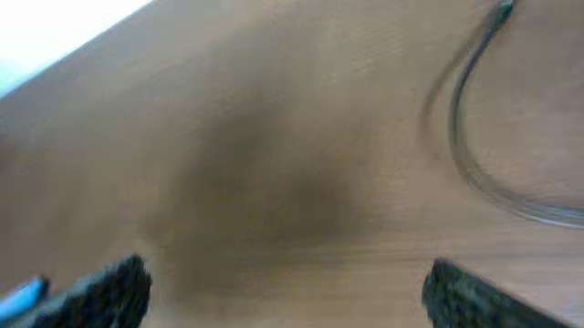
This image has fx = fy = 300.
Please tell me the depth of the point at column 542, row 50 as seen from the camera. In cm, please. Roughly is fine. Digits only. 19
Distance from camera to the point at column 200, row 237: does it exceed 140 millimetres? yes
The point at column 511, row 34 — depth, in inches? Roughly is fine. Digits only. 8
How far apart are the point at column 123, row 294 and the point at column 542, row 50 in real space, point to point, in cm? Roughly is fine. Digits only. 27
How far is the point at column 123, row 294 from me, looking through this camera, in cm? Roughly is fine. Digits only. 8
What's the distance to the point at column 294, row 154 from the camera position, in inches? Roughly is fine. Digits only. 10
